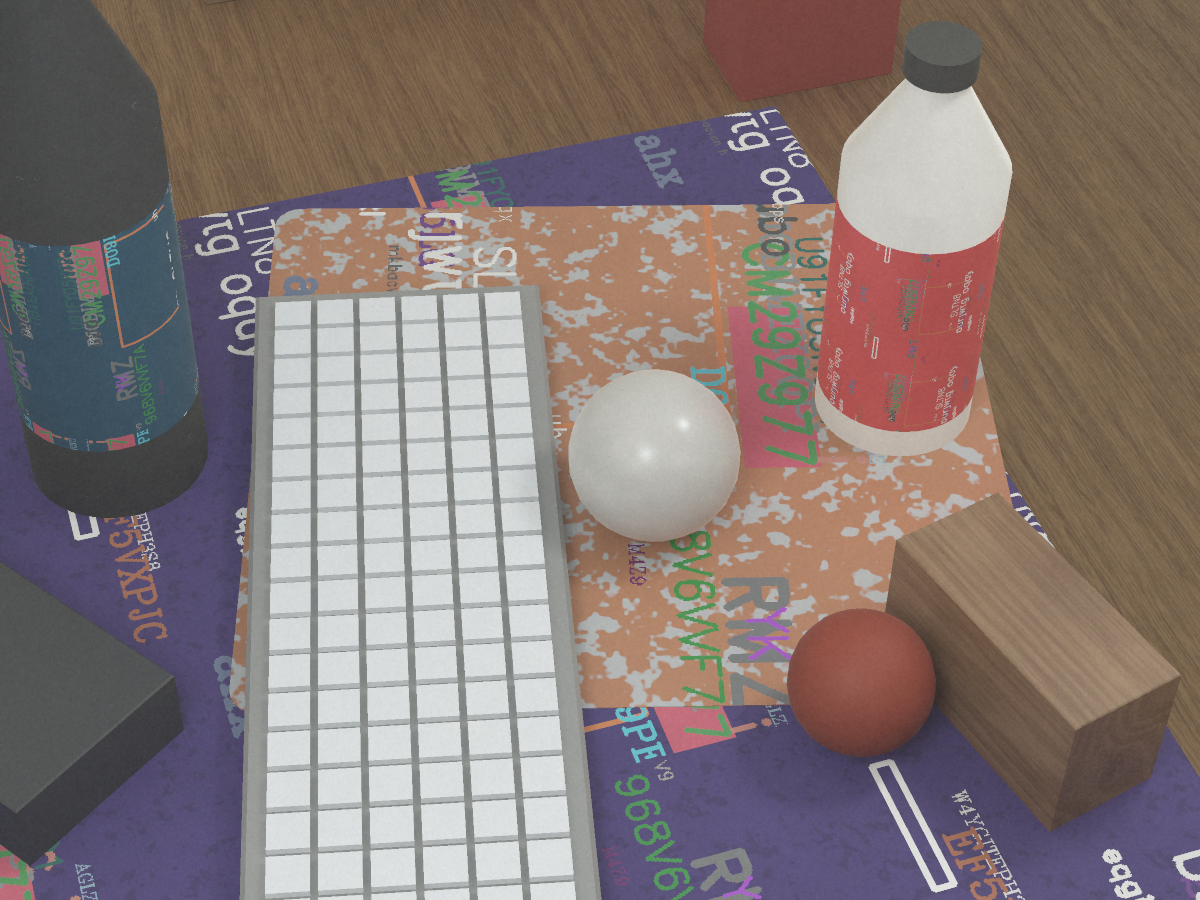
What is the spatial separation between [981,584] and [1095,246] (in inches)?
67.84

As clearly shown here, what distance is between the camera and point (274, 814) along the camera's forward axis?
868 mm

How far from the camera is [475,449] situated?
1003mm

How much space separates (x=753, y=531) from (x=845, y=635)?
0.398 ft

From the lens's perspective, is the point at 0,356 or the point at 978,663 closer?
the point at 978,663

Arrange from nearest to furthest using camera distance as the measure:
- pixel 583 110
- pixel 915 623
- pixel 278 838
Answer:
pixel 278 838, pixel 915 623, pixel 583 110

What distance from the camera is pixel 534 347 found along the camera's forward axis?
41.48 inches

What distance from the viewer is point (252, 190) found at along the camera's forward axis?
2.592m

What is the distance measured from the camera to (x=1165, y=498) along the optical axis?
7.484 ft

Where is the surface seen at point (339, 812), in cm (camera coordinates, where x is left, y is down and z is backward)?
(9.6, 13.4, -86.9)

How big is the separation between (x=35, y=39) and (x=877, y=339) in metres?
0.363

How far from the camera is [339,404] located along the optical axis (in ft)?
3.351

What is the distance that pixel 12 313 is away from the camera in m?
0.925

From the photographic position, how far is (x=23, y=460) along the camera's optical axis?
101.9cm

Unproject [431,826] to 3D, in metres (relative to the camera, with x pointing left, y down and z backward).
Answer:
(0.062, 0.138, -0.865)

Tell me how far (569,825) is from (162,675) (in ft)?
0.541

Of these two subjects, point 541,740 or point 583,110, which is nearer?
point 541,740
